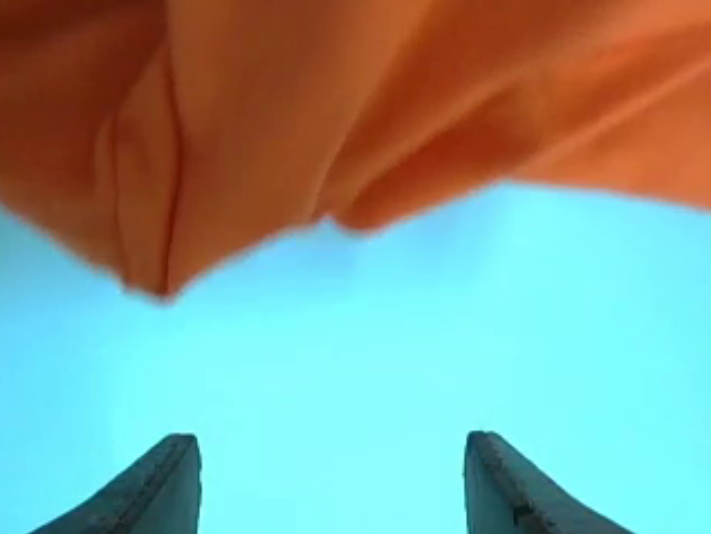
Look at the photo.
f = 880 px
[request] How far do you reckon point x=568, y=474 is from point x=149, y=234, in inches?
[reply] 5.3 inches.
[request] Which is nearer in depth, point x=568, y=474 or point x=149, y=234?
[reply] Point x=149, y=234.
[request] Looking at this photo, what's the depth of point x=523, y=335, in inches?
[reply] 7.6 inches.
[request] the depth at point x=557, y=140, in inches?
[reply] 6.0 inches.
